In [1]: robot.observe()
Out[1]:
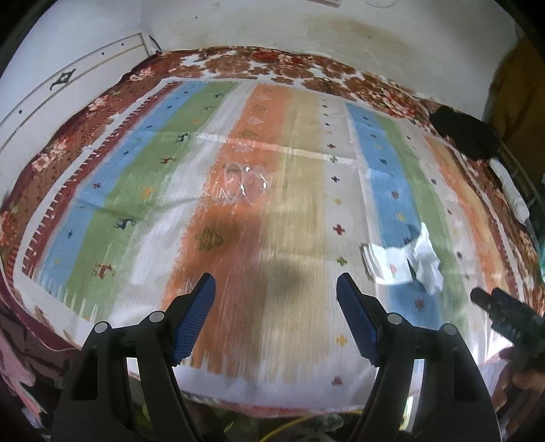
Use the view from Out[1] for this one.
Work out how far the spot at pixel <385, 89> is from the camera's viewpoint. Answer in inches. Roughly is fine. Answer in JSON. {"value_in": 30}
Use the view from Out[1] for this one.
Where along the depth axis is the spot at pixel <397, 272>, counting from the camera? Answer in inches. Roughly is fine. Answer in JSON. {"value_in": 11}
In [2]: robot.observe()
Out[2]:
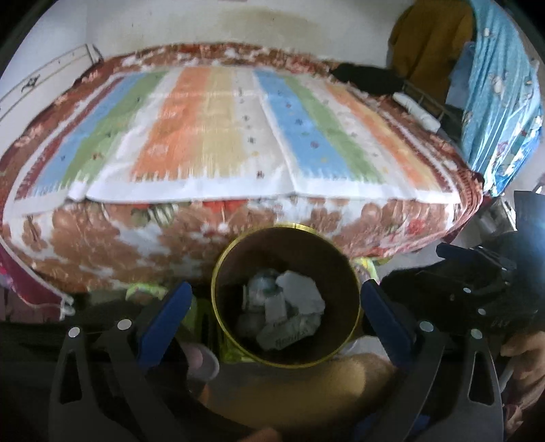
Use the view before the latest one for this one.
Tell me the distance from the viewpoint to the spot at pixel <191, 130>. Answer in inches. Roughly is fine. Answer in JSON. {"value_in": 17}
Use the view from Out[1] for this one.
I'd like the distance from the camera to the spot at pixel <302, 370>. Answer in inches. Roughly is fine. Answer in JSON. {"value_in": 8}
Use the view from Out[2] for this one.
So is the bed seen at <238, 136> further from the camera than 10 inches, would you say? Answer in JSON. {"value": true}
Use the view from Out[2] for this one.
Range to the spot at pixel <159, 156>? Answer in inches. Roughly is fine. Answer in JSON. {"value_in": 13}
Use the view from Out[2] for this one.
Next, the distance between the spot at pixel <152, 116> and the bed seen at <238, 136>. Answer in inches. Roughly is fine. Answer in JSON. {"value_in": 10}
